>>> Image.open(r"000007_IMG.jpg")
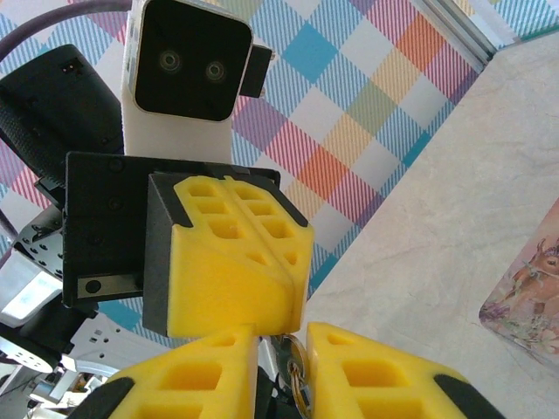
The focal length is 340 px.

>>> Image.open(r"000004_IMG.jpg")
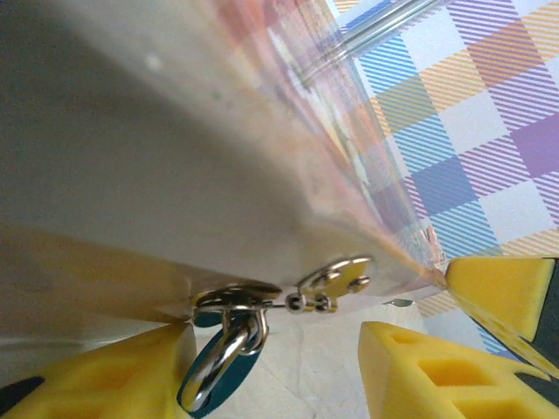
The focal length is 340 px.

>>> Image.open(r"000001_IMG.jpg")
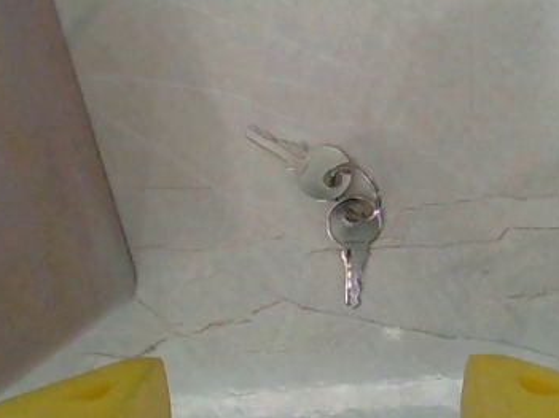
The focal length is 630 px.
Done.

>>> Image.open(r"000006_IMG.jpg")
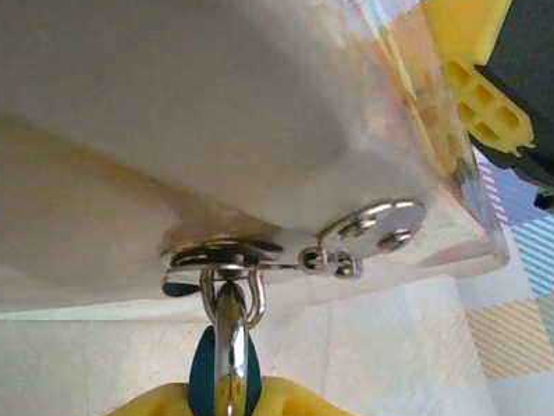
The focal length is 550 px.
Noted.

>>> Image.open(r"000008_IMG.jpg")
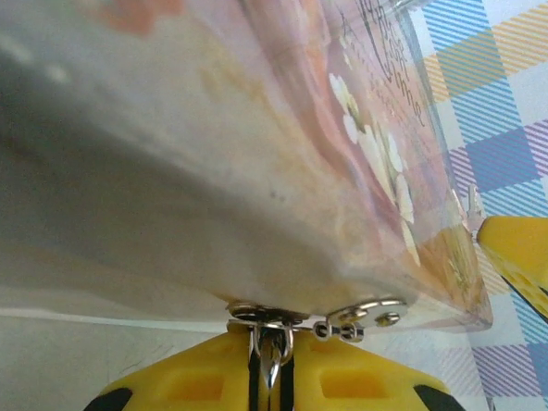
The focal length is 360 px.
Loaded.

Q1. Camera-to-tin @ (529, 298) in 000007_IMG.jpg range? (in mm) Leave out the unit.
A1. 252

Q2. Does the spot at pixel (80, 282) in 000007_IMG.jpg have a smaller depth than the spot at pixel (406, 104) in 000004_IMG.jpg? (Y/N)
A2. Y.

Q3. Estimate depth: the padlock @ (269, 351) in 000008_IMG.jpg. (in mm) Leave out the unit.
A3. 77

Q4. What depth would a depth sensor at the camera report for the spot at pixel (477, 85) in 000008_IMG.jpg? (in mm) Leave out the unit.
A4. 629

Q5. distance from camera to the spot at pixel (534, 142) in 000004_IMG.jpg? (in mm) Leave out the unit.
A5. 579

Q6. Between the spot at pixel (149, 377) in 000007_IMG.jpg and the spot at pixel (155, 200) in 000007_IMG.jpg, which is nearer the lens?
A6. spot at pixel (149, 377) in 000007_IMG.jpg

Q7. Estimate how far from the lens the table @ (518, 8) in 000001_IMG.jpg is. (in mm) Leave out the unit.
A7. 139

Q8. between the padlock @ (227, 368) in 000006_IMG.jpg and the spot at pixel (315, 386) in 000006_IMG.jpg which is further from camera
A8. spot at pixel (315, 386) in 000006_IMG.jpg

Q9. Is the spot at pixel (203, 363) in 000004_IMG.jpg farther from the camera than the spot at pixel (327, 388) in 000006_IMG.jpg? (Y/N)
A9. N.

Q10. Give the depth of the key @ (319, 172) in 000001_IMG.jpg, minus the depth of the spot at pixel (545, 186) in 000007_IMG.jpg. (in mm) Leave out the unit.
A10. -240

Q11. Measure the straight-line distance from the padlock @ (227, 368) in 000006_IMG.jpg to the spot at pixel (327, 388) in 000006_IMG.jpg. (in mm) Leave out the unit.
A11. 169

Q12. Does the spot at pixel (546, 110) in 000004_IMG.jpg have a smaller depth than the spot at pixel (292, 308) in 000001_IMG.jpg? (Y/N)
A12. N.

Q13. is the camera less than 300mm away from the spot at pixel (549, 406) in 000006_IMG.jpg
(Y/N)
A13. N.

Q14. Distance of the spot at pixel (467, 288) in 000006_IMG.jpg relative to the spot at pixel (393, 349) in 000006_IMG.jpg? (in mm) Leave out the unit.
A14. 412

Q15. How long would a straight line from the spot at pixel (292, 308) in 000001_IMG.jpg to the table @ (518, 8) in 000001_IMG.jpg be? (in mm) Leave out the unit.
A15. 96

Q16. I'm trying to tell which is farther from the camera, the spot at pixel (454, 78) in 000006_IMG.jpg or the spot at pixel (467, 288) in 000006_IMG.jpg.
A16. spot at pixel (467, 288) in 000006_IMG.jpg

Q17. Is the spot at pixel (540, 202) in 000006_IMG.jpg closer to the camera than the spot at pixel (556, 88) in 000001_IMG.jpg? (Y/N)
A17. N.

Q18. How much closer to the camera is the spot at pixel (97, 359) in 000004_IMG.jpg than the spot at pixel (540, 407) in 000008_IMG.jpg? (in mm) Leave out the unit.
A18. 531

